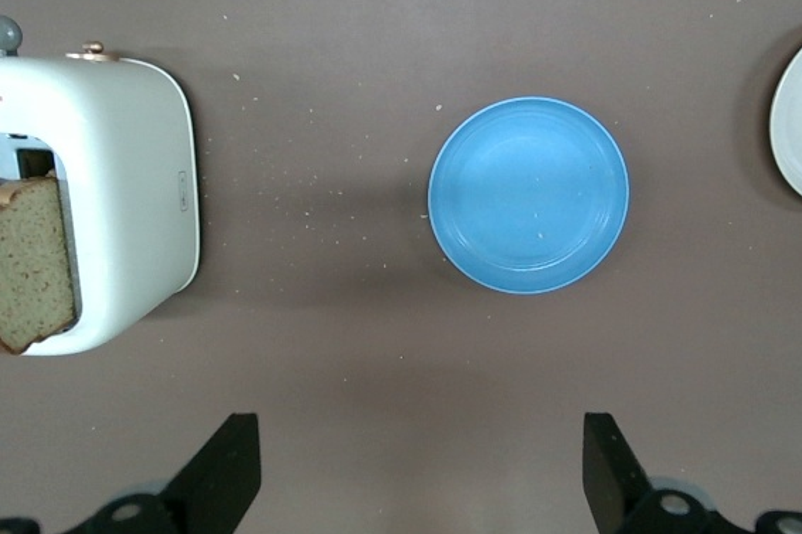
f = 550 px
To reach the bread slice, which is stationary, would the blue plate at [530, 183] move closer to the camera or farther from the camera? Answer: Closer.
Imagine someone sliding the blue plate at [530, 183] over to the bread slice. Right or left, in the image? Answer: Left.
For grasp planning: is the width of the blue plate at [530, 183] more than 0.14 meters? (Y/N) Answer: Y.
To drag the bread slice across to the blue plate at [530, 183], does it go up or down in the image? Answer: Up.
